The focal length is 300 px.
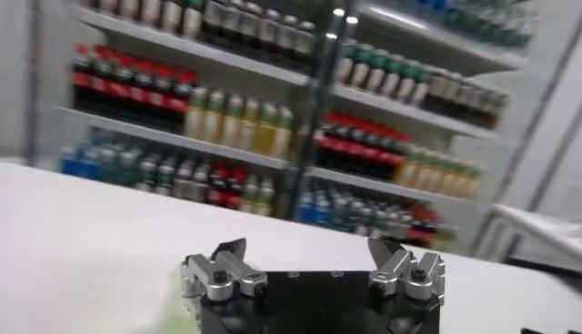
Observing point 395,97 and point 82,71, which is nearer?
point 82,71

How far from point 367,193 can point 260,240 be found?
1225 mm

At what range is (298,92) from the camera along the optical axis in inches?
54.39

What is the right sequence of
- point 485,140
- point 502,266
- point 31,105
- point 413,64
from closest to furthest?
point 502,266 → point 31,105 → point 413,64 → point 485,140

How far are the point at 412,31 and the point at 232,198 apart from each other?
1061mm

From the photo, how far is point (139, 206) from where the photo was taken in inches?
18.99

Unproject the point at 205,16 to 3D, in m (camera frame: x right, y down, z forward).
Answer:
(-0.334, -0.579, 1.130)

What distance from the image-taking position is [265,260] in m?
0.45

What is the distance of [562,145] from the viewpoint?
2.22 m

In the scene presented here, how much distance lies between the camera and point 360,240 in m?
0.59

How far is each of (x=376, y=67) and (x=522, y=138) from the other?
753 mm

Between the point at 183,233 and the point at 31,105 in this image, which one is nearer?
the point at 183,233

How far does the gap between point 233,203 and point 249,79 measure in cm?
60.7

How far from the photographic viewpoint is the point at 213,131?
1.22 meters

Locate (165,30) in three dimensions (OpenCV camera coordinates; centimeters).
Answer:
(-47.9, -52.3, 112.0)

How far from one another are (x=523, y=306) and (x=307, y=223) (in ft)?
2.93

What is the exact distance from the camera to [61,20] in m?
1.04

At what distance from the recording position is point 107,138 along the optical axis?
132.6cm

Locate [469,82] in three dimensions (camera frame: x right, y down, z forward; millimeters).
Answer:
(813, -397, 1359)

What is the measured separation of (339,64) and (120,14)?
2.733 feet

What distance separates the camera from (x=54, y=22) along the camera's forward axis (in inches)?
39.85

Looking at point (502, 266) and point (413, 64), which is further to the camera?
point (413, 64)

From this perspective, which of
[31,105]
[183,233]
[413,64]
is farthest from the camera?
[413,64]
